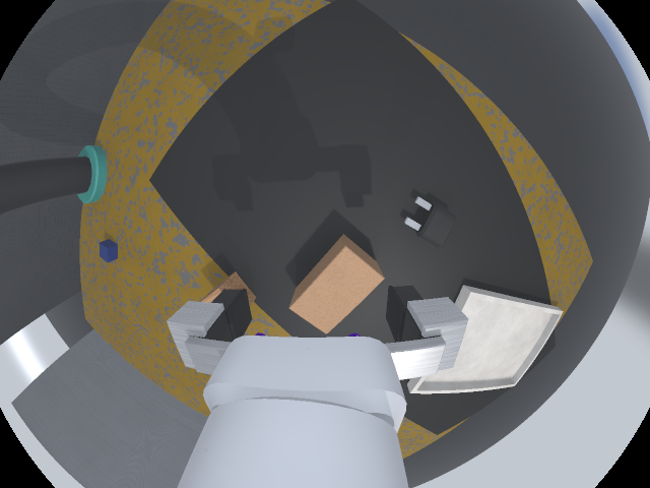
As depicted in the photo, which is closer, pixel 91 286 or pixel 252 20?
pixel 252 20

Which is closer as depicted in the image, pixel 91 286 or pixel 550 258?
pixel 550 258

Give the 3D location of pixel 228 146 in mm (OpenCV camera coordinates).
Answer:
(-98, -98, 200)

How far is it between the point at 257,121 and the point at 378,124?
4.59 inches

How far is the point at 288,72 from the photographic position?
17.7 centimetres

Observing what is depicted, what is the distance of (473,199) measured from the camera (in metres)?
0.203

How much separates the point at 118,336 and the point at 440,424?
67.5cm

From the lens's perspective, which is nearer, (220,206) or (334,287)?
(334,287)

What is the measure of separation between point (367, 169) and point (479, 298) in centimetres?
19.2

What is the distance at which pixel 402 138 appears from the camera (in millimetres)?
192

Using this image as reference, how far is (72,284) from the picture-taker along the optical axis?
30.3 centimetres

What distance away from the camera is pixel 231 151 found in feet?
0.660

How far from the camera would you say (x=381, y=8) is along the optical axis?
30.43 inches

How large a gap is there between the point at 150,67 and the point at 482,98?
41.1 centimetres

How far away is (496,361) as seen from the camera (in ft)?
0.857

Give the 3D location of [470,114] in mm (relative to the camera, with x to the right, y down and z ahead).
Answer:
(155, -138, 178)

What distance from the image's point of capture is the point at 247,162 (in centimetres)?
20.4
